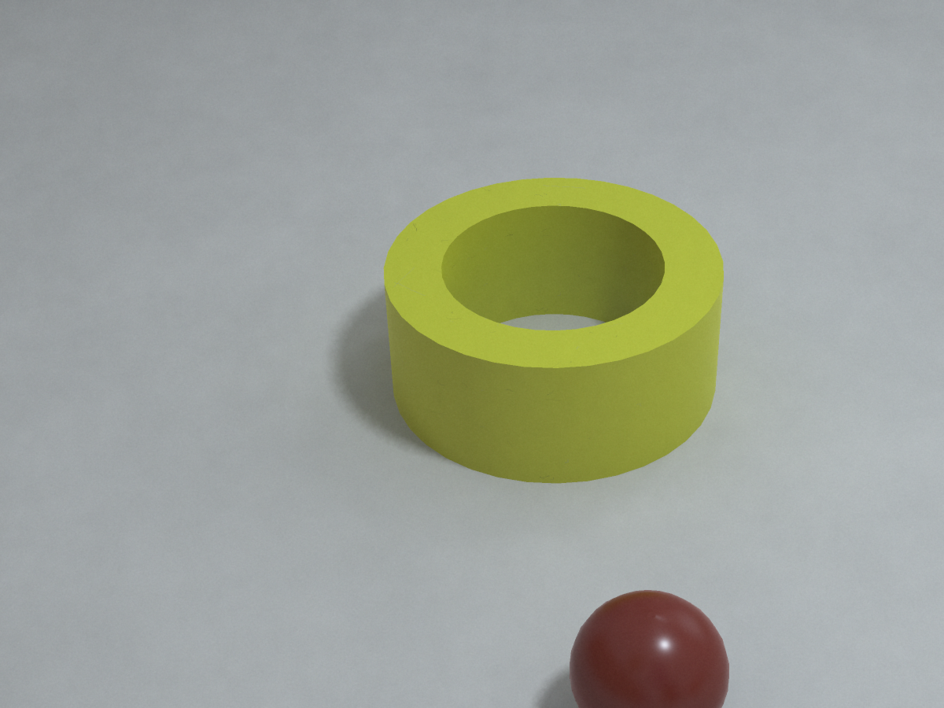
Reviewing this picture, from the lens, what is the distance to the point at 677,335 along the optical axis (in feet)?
1.612

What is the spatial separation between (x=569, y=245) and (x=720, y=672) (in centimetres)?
20.6

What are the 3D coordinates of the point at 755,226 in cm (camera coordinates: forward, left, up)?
(62.9, -11.5, 5.2)

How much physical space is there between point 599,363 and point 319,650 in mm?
122

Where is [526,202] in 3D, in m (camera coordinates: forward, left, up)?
(0.559, -0.020, 0.055)

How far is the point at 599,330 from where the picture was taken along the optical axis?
495 mm

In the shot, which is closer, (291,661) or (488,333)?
(291,661)

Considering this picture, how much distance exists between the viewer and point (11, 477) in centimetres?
52.2

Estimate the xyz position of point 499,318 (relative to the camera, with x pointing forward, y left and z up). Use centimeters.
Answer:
(58.1, -1.0, 1.3)

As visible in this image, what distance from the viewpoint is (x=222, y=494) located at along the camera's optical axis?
0.511 m

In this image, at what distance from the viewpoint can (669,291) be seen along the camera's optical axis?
20.12 inches

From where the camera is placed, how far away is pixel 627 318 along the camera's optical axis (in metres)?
0.500

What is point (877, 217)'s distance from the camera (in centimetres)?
63.1

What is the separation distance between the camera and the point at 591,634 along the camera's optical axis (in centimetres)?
40.8

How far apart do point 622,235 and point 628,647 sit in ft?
0.637

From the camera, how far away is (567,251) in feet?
1.862

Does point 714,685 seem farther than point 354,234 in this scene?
No

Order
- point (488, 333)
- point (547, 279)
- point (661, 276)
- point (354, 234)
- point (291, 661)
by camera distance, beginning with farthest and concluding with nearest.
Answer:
point (354, 234) → point (547, 279) → point (661, 276) → point (488, 333) → point (291, 661)

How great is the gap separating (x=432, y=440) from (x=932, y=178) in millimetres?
267

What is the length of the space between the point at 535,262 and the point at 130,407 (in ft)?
0.511

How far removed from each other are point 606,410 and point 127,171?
0.290 m

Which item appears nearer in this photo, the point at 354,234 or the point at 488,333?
the point at 488,333

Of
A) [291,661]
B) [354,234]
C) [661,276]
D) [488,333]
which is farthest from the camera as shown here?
[354,234]
